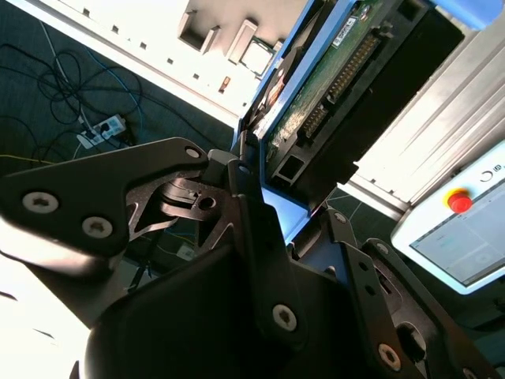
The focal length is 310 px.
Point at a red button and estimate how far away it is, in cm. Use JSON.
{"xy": [460, 203], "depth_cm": 45.5}
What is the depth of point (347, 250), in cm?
10.4
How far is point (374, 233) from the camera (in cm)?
157.6
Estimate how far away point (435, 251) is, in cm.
52.6
